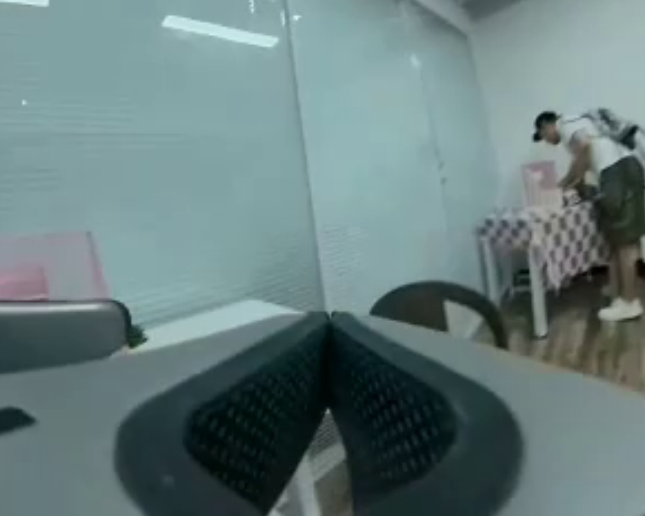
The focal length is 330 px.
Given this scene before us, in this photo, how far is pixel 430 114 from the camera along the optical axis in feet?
6.200

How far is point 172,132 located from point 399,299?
104.7 centimetres

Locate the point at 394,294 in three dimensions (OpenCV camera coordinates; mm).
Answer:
(293, 156, 1401)

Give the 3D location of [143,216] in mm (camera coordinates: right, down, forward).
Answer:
(-497, -93, 880)

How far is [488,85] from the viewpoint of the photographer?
254.7 centimetres

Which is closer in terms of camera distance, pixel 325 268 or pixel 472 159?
pixel 325 268

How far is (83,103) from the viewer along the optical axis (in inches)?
28.59

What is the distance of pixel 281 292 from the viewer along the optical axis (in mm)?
1198

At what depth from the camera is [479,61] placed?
253.7 centimetres

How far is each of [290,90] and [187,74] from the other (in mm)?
410

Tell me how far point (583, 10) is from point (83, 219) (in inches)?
137.24

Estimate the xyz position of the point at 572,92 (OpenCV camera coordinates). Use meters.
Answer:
(2.058, -1.215, 2.088)

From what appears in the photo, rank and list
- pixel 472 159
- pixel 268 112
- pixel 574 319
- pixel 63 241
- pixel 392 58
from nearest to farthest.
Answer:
pixel 63 241
pixel 268 112
pixel 392 58
pixel 574 319
pixel 472 159

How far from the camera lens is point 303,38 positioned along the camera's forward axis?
1191mm

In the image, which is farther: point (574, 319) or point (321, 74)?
point (574, 319)

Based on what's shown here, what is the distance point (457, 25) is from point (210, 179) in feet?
8.448

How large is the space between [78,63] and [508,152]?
3.017 m

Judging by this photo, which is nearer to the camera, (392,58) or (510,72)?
(392,58)

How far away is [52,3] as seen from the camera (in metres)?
0.601

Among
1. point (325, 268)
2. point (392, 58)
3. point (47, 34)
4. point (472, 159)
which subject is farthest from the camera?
point (472, 159)

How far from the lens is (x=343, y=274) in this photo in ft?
4.536

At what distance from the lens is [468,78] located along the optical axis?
2.360 meters

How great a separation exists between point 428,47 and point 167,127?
189.4 cm
